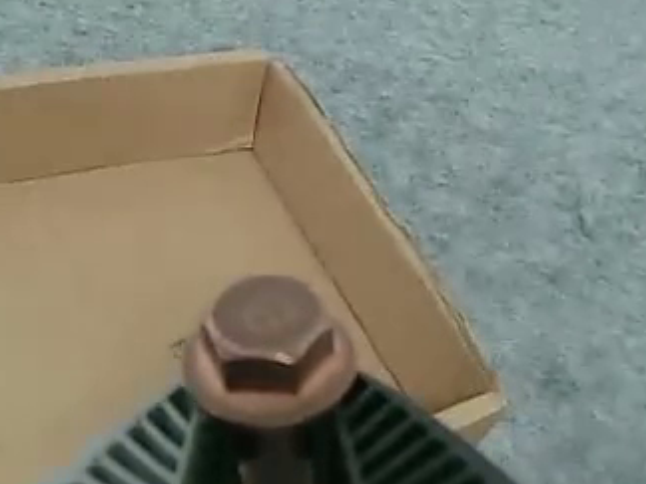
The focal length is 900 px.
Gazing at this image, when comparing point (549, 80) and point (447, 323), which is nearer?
point (447, 323)

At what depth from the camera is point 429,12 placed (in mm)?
434

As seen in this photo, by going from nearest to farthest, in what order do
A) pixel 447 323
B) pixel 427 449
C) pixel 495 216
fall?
pixel 427 449, pixel 447 323, pixel 495 216

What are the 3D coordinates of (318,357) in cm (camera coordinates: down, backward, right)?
(1.5, -11.5, -0.1)

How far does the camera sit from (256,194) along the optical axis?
329 millimetres

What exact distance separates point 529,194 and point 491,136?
3.5 cm

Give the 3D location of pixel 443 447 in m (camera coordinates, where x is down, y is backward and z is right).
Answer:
(0.024, -0.105, 0.014)

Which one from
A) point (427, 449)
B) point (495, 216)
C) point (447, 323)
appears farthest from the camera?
point (495, 216)

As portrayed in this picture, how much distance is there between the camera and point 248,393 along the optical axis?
0.376 ft

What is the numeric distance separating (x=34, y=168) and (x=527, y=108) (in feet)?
0.688

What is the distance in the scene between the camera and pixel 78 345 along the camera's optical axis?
0.277 m

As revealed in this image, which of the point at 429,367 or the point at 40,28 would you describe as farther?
the point at 40,28

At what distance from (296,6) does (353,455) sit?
1.126 ft

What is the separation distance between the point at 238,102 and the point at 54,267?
91 millimetres

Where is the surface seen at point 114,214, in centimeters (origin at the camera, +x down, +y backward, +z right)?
(-1.0, -31.1, -7.1)

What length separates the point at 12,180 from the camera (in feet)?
1.032

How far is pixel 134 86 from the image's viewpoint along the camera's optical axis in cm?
31.2

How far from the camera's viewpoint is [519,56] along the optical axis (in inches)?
16.65

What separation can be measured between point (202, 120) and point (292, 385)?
230 mm

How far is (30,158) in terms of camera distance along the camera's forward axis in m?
0.312

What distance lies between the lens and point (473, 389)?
258 mm

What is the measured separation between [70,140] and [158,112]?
3.1 centimetres

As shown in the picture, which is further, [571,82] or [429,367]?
[571,82]
